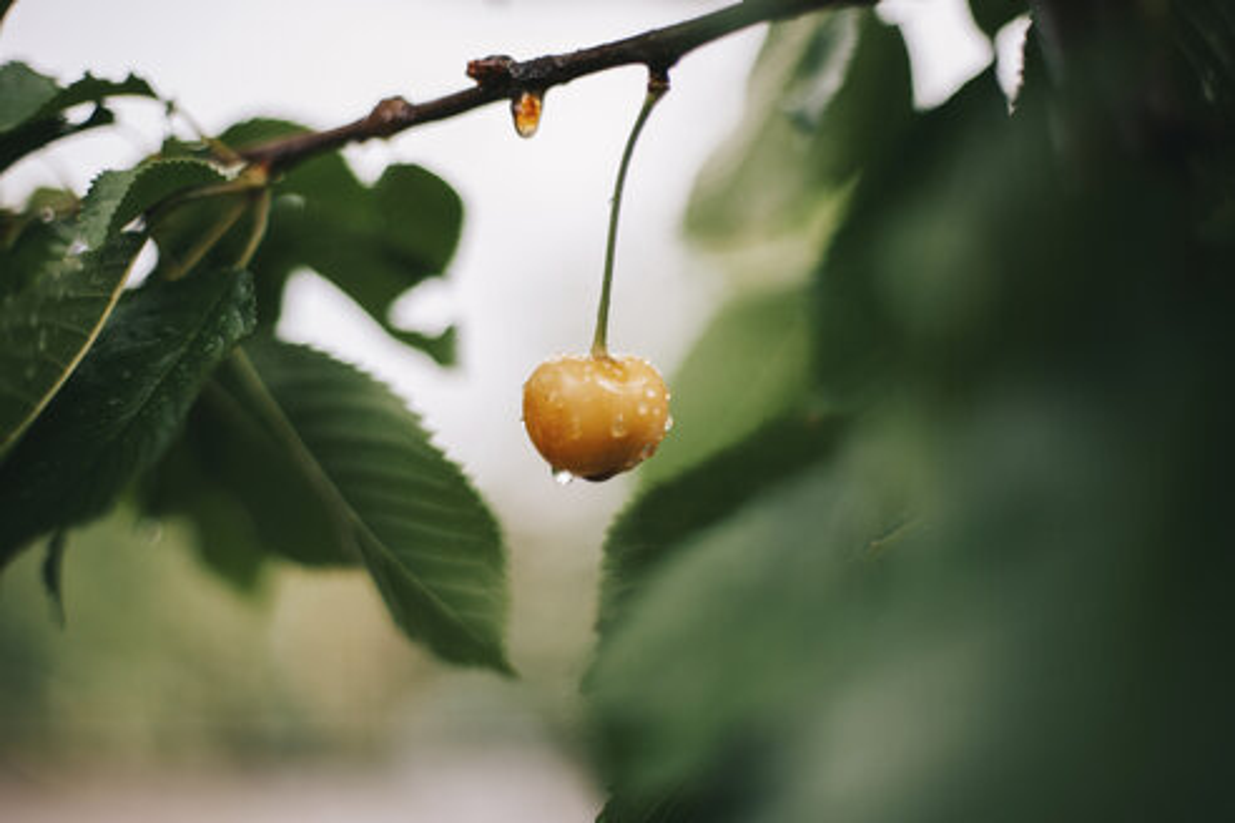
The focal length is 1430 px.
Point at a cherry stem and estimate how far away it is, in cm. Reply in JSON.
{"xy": [618, 212], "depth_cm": 21.4}
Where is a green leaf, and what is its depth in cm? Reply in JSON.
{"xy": [385, 495], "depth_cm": 23.7}
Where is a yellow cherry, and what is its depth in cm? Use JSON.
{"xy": [596, 412], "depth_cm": 21.8}
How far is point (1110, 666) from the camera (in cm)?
10.9
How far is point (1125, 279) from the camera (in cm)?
12.4
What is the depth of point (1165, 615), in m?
0.110
